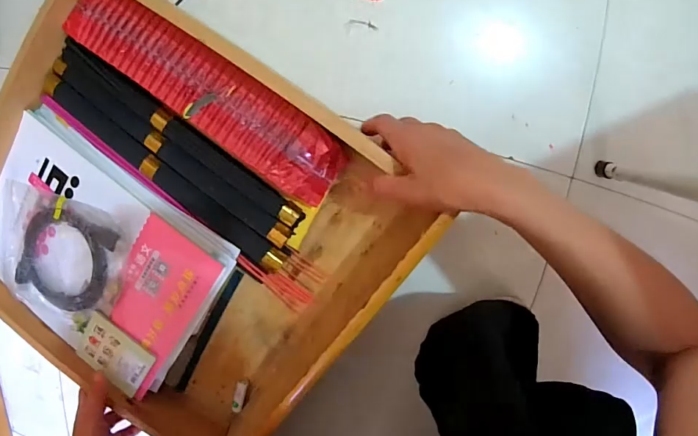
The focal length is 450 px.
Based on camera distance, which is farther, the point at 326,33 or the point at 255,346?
the point at 255,346

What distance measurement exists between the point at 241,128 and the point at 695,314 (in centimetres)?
40.9

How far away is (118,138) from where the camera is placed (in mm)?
421

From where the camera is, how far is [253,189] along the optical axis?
43.4cm

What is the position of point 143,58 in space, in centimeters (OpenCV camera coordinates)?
(-19.6, -15.4, 38.0)

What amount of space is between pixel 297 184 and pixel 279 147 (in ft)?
0.124

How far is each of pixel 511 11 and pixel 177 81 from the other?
0.350 m

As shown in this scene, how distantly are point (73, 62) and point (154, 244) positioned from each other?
225 mm

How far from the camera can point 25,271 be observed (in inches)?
16.73

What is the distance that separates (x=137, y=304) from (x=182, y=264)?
0.247 feet

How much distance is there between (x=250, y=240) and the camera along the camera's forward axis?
17.65 inches

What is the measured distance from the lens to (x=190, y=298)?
1.464 feet

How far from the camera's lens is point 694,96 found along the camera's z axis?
0.449m

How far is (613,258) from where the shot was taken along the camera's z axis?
0.891 ft

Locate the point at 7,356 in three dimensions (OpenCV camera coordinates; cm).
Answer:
(-53.4, 21.0, 53.0)

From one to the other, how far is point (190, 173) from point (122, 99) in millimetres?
111

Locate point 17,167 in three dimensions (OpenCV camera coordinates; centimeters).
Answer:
(-37.7, -6.1, 41.0)

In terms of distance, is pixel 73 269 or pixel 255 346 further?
pixel 255 346

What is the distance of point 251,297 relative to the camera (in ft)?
1.639

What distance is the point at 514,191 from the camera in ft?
0.995
